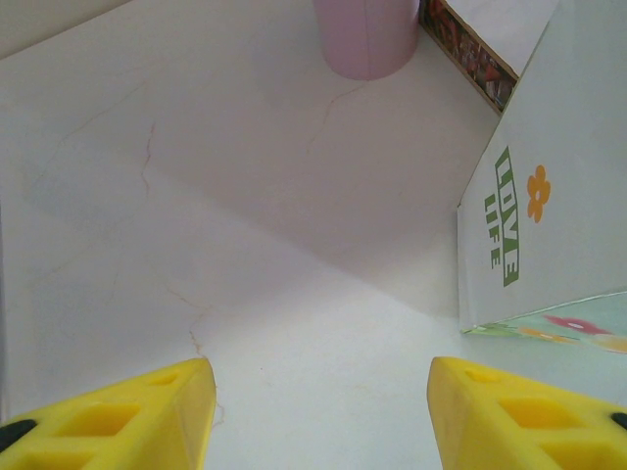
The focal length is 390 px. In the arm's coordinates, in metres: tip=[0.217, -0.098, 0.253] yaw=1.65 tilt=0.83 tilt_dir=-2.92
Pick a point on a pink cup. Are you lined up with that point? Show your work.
Pink cup: pixel (368, 36)
Spot straight below the gripper: (368, 382)
Offset right in the picture ≈ 0.023 m
Offset up in the picture ≈ 0.301 m
Picture right, in the arm's axes = (cos(yaw), sin(yaw)) = (cos(1.65), sin(1.65)) = (-0.079, 0.997)
Picture up, in the arm's axes = (-sin(yaw), cos(yaw)) = (-0.997, -0.079)
Move = offset right × picture right + offset up × picture up = 0.023 × (-0.079, 0.997) + 0.301 × (-0.997, -0.079) = (-0.302, -0.001) m
New position = tip + move = (0.217, -0.098) + (-0.302, -0.001) = (-0.085, -0.099) m
Distance to move = √((-0.302)² + (-0.001)²) = 0.302 m
Lined up (within 0.02 m)? 0.302 ≥ 0.02, so no
